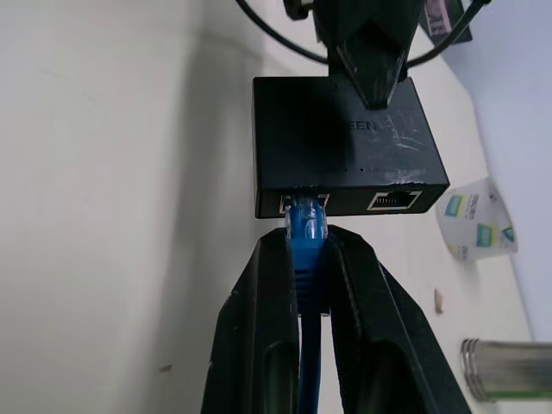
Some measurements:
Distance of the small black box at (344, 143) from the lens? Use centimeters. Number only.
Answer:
11.2
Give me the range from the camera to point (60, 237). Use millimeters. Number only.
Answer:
128
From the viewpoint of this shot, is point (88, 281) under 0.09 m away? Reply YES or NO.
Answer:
NO
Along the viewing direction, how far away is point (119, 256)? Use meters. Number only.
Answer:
0.141
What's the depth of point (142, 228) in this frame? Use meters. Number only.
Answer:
0.153
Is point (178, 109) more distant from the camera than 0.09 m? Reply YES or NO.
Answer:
YES
